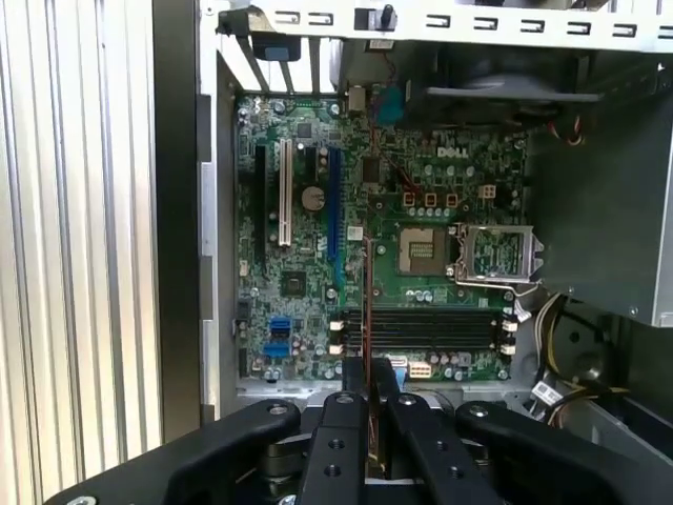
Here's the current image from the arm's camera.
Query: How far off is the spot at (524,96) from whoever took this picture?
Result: 0.209 m
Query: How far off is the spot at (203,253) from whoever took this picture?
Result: 0.203 m
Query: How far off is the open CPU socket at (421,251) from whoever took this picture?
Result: 0.360 m
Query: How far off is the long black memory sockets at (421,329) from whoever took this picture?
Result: 0.364 m
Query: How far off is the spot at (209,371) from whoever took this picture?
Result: 0.210 m
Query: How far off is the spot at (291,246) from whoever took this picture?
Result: 0.356 m
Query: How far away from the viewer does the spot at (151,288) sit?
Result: 0.370 m
